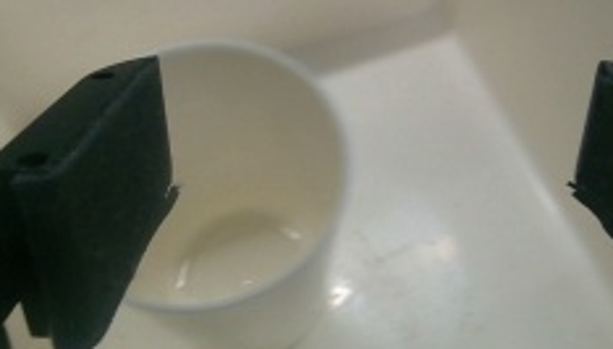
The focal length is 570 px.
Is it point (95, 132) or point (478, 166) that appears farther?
point (478, 166)

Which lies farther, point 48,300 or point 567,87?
point 567,87

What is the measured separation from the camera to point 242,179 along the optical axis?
0.23m

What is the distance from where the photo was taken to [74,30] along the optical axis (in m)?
0.22

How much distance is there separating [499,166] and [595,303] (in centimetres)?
6.8

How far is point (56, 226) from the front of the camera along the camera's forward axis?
7.4 cm

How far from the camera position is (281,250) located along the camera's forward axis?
0.23m

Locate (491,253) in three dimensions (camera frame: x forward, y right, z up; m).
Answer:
(0.232, 0.076, -0.032)

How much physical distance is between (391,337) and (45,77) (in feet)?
0.57

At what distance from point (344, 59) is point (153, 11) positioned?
0.09 metres

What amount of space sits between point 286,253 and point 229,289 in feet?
0.09

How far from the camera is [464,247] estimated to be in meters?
0.23

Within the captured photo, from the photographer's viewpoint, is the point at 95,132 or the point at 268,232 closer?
the point at 95,132

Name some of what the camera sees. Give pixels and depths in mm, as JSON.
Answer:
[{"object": "cup", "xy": [242, 208], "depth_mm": 236}, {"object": "tray floor", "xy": [464, 292], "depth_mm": 225}]

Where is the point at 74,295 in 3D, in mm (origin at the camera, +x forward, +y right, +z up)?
(79, -31, -16)

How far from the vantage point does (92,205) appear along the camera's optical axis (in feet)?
0.27

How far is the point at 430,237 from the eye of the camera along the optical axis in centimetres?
23.5

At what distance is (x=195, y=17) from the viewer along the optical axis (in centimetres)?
23.9
